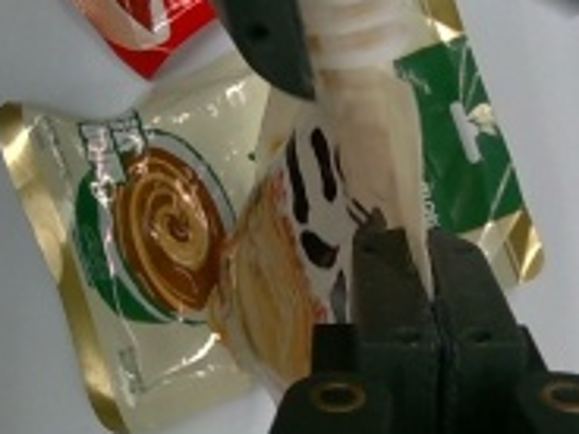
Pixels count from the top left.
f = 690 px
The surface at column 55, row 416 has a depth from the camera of 24.6 cm.
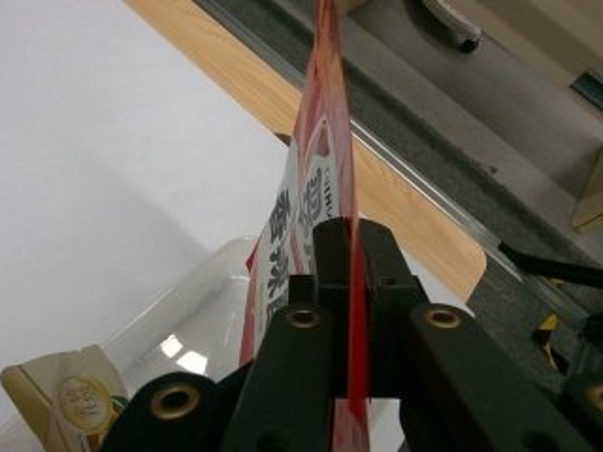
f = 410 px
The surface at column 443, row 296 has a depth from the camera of 39.1 cm.
